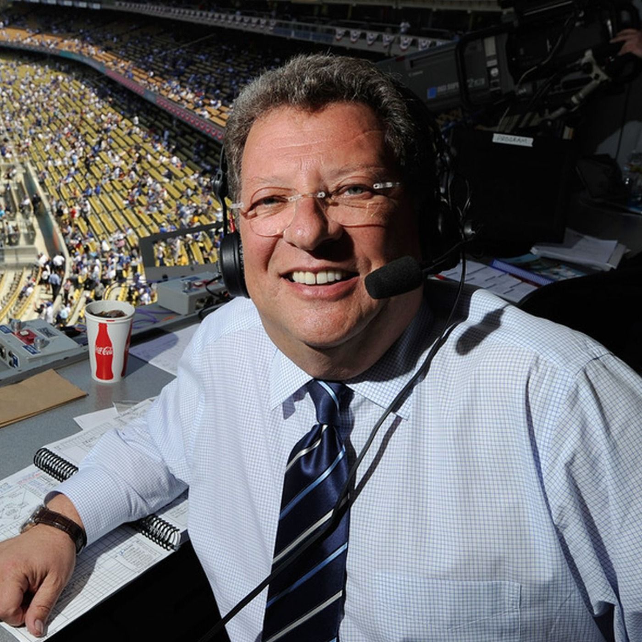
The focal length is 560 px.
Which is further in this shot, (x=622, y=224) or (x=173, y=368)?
(x=622, y=224)

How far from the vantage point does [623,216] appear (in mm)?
2195

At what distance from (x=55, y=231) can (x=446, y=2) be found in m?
4.21

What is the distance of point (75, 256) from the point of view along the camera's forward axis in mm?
5773

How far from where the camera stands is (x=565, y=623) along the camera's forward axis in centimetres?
54

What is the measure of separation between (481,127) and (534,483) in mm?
2308

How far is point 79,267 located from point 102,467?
548 cm

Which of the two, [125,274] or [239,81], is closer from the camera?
[125,274]

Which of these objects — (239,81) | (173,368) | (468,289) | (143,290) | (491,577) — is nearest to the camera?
(491,577)

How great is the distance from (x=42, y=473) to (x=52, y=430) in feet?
0.41

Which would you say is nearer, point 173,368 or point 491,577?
point 491,577

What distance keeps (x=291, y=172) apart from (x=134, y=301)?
2276 mm

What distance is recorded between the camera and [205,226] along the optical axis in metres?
1.54

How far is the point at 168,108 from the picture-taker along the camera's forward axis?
24.8ft

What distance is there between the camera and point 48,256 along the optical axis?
5.30 meters

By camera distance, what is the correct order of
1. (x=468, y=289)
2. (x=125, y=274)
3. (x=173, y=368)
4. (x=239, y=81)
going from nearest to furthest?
(x=468, y=289)
(x=173, y=368)
(x=125, y=274)
(x=239, y=81)

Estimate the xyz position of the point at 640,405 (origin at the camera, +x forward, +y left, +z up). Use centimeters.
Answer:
(51, -30, -8)

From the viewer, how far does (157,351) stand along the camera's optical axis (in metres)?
1.23

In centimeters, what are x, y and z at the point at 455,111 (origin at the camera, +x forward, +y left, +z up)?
(296, -72, 112)

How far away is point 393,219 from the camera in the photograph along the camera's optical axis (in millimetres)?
589

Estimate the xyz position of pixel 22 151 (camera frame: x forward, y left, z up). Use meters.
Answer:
(5.97, 3.21, 1.82)

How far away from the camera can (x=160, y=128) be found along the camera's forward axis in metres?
7.72

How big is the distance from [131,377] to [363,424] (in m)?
0.66
